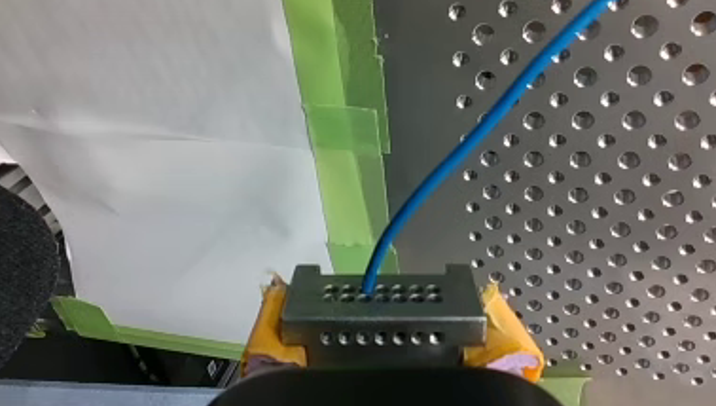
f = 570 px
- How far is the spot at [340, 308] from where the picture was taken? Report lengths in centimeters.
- The camera sees the spot at [340, 308] at a depth of 11.3 centimeters.
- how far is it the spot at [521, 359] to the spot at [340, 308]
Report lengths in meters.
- The straight-line distance between the spot at [521, 359] and the spot at [340, 308] is 0.037 meters.
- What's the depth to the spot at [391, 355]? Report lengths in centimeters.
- The spot at [391, 355] sits 11.1 centimeters from the camera.
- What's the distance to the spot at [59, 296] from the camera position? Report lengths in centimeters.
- The spot at [59, 296] is at a depth of 51.0 centimeters.
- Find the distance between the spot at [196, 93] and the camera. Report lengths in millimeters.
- From where the picture was taken, the spot at [196, 93] is about 314 millimeters away.
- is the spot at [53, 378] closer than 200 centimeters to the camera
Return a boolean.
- true
